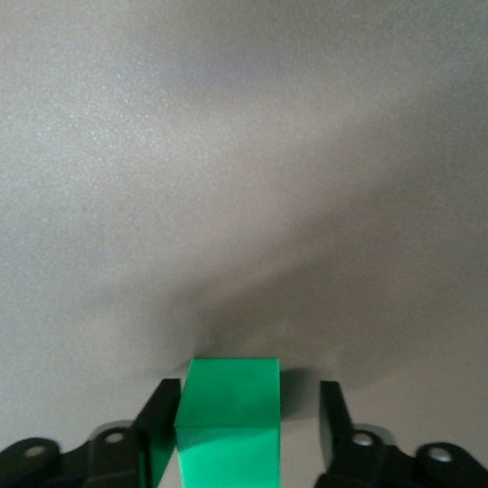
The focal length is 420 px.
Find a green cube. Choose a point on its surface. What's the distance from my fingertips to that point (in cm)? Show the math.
Where the fingertips would meet: pixel (249, 419), depth: about 16.4 cm
Green cube: pixel (227, 413), depth: about 13.6 cm
Forward = object depth - fingertip depth = 13.6 - 16.4 = -2.8 cm
Right of the fingertips: about -0.5 cm
Down from the fingertips: about -1.3 cm
Distance = sqrt(forward^2 + right^2 + down^2) = sqrt((-2.8)^2 + (-0.5)^2 + (-1.3)^2) = 3.1 cm
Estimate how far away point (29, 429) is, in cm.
17.4
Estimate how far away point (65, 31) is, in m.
0.115
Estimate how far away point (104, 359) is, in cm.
15.9
